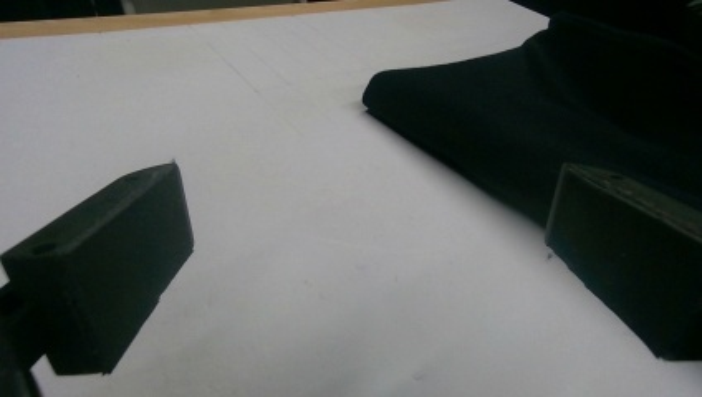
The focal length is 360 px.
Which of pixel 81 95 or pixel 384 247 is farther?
pixel 81 95

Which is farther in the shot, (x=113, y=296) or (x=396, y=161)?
(x=396, y=161)

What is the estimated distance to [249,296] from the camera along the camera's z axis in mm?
154

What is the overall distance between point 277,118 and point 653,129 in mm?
292

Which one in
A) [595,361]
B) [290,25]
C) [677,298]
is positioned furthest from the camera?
[290,25]

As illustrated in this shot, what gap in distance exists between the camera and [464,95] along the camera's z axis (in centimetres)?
26.0

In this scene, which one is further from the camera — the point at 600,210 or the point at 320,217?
the point at 320,217

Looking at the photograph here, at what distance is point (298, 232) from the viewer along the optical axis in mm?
184

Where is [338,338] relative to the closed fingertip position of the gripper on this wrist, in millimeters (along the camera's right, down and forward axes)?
(-10, 61, 38)

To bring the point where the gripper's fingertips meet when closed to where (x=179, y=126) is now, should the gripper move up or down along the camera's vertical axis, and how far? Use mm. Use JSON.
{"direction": "up", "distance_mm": 43}

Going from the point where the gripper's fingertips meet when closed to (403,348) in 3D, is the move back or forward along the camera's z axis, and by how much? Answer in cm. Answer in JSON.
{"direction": "forward", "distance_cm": 3.8}

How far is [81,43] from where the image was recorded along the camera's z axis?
304 mm

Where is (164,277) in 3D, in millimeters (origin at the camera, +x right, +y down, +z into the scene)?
(-40, 17, 77)

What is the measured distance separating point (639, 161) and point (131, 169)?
33.1 centimetres

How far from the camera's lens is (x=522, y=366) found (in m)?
0.146

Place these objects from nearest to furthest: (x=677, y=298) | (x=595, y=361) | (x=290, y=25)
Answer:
(x=677, y=298) → (x=595, y=361) → (x=290, y=25)

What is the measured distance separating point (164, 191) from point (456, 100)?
21.4 cm

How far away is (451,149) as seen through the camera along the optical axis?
240 millimetres

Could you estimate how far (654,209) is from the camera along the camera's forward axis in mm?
65

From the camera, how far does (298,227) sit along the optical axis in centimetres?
18.6

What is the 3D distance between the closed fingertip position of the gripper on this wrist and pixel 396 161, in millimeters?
135

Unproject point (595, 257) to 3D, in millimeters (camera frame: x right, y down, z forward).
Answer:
(50, 12, 73)

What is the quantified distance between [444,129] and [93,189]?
21.0 cm

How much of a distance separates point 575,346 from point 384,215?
0.107m

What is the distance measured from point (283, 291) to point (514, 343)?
0.102 metres

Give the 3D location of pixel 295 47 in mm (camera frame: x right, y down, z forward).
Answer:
(-55, -151, 357)

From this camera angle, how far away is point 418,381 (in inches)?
5.38
